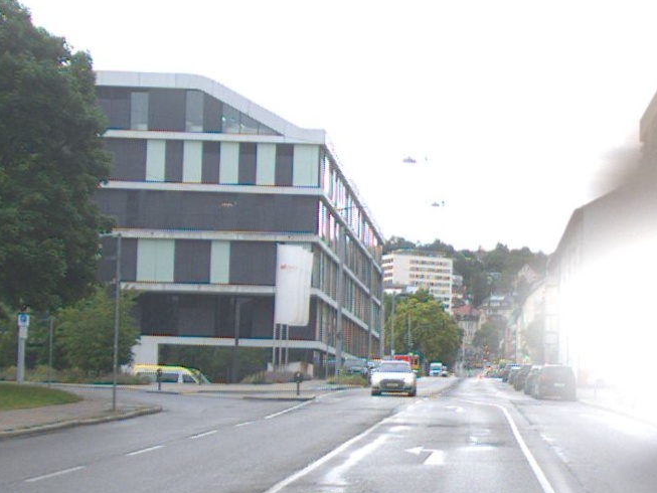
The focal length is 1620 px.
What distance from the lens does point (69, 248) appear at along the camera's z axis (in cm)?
5389

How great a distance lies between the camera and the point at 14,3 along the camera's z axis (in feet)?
175

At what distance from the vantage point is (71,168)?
181 feet

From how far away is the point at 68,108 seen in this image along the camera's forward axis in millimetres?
53081

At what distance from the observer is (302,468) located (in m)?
22.4

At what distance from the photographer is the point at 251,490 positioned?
1884 centimetres

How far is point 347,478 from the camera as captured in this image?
2090 centimetres

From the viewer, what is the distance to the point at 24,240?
51.6m

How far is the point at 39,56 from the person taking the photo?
54.7 metres
